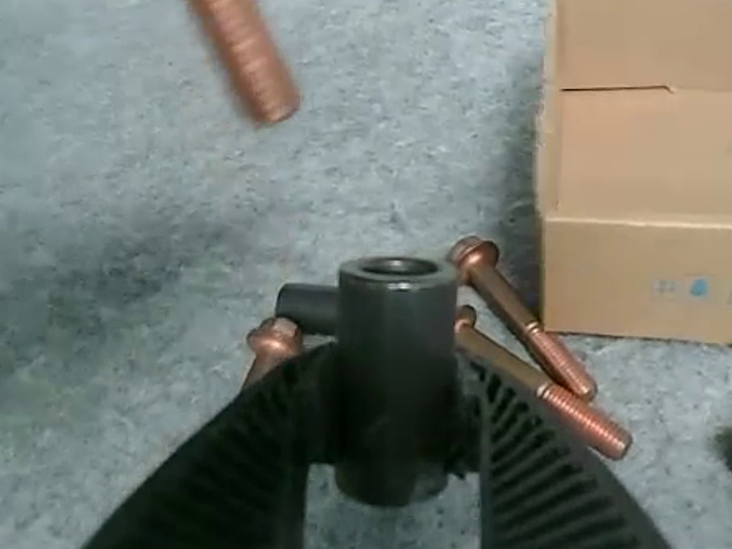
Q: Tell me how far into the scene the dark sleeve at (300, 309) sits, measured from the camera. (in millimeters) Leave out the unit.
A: 264
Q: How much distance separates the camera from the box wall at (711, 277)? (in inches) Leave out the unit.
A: 8.2
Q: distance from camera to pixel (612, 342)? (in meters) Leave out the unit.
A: 0.242
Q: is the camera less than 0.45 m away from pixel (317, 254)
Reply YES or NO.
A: YES
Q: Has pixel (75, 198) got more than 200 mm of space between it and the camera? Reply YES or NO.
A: YES
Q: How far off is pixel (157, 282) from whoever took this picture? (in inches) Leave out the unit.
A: 12.3
